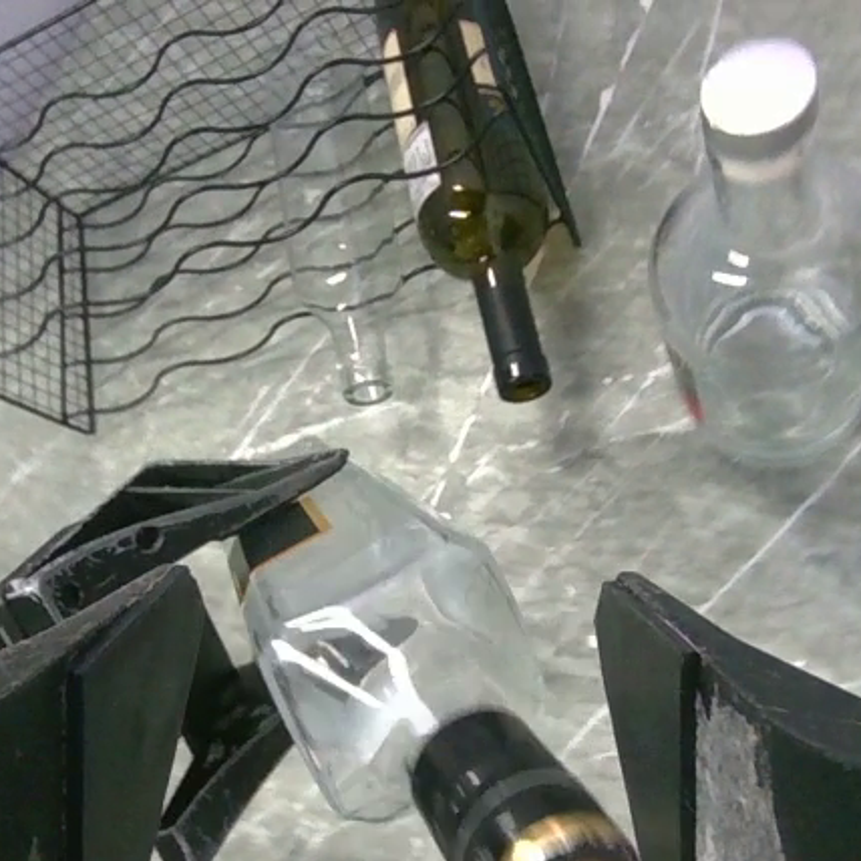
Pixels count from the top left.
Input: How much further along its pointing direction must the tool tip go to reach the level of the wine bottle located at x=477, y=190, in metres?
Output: 0.343 m
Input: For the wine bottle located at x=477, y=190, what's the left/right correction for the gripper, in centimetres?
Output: 2.9 cm right
